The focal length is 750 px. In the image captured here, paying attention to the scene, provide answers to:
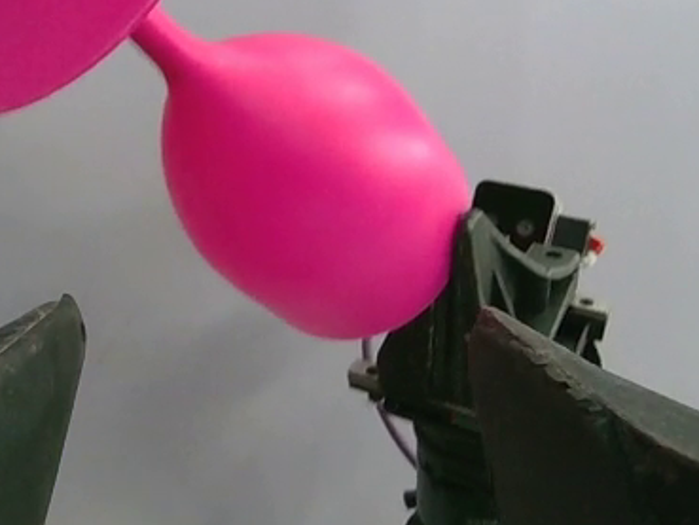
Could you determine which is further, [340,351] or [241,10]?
[340,351]

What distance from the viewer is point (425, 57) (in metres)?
0.615

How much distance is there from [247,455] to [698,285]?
429 mm

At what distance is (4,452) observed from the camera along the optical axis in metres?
0.107

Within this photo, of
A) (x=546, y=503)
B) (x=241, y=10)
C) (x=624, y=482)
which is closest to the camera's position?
(x=624, y=482)

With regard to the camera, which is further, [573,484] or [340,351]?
[340,351]

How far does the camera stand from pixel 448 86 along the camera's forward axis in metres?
0.620

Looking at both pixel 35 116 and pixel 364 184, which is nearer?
pixel 364 184

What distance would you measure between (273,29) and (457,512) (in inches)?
16.59

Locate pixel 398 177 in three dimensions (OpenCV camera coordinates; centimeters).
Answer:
(1.4, -2.5, 21.9)

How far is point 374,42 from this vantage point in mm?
613

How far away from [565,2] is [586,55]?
0.046 m

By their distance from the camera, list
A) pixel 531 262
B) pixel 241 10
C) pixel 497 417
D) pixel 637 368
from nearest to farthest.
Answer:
pixel 497 417 → pixel 531 262 → pixel 241 10 → pixel 637 368

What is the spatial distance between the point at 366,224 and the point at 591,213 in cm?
47.5

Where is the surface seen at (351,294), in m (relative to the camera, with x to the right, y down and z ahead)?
(0.000, 0.010, 0.230)

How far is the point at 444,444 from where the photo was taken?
32.5cm

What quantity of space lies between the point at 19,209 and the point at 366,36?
0.346 meters

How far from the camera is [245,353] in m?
0.682

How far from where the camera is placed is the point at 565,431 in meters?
0.102

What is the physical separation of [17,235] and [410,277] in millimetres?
530

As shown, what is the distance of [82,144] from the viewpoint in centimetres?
63.8

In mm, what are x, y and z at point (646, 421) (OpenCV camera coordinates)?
(35, 19, 91)

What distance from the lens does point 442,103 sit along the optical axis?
2.045ft
